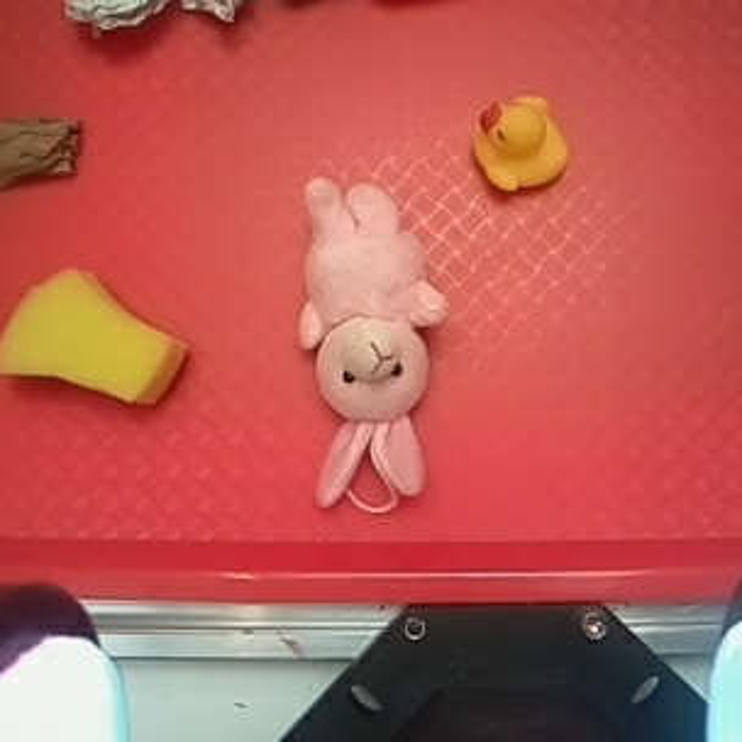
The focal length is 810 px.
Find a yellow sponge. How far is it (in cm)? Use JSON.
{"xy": [89, 340], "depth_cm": 26.4}
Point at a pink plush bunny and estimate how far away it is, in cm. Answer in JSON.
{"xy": [364, 340], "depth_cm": 25.5}
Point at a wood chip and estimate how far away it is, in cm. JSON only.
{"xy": [1, 159], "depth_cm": 28.7}
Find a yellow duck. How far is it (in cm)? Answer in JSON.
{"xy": [518, 145], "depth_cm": 27.5}
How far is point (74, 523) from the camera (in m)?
0.287
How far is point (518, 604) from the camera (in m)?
0.267
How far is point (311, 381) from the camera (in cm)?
28.9
